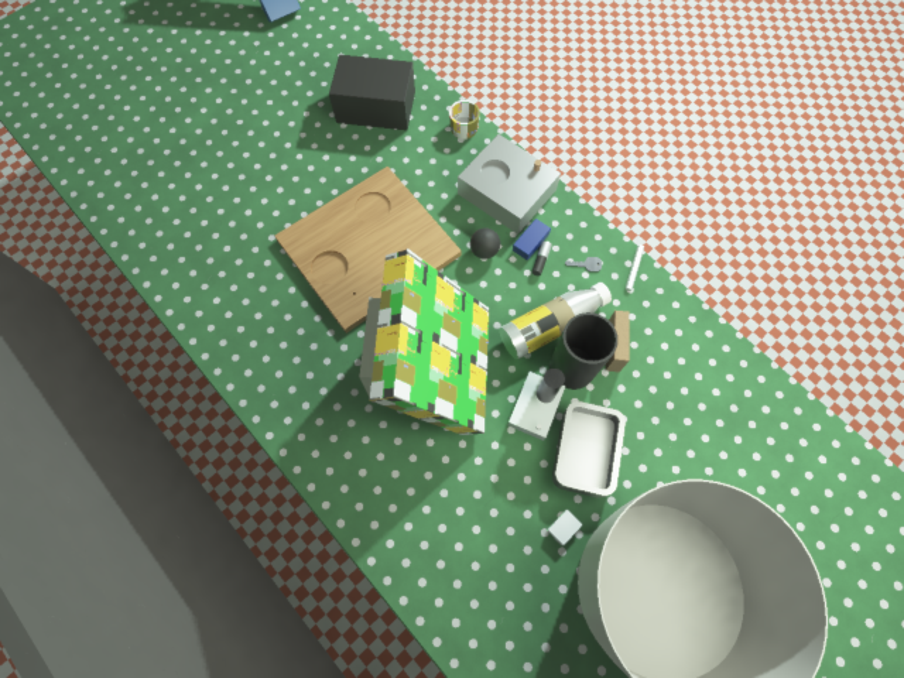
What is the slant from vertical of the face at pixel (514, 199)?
90°
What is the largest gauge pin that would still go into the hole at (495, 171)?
4.3 cm
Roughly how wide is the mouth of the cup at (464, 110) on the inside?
4.1 cm
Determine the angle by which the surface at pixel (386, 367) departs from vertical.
57°
